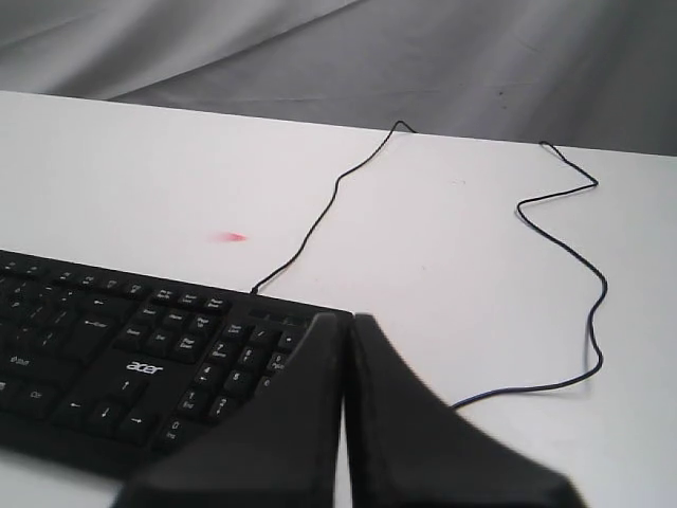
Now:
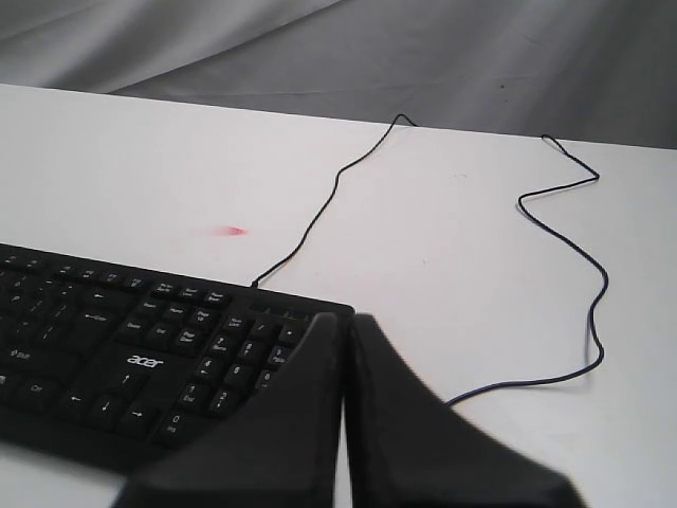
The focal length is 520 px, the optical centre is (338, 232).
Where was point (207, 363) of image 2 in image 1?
[207, 370]
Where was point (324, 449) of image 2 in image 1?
on the gripper
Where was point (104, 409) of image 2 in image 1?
[103, 415]
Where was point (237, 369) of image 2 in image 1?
[236, 376]
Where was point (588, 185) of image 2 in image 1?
[587, 192]
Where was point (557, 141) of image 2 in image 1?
[556, 147]
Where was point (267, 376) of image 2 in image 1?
[266, 382]
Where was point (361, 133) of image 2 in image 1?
[360, 140]
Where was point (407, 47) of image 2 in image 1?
[406, 54]
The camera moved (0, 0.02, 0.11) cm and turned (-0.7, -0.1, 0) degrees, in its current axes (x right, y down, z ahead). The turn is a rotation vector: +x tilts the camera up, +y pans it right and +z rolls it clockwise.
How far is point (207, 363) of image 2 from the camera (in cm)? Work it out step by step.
Same point in image 1: (207, 370)
Lens distortion: small
Corrected for the turn = (207, 370) rotated by (0.7, 0.1, 0) degrees = (208, 363)
Parallax in x = 208 - 207 = 1 px, too small to triangulate
Estimated depth ≈ 31.6 cm
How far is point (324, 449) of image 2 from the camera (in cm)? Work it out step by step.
Same point in image 1: it moves with the camera, so can't triangulate
Estimated depth ≈ 6.3 cm
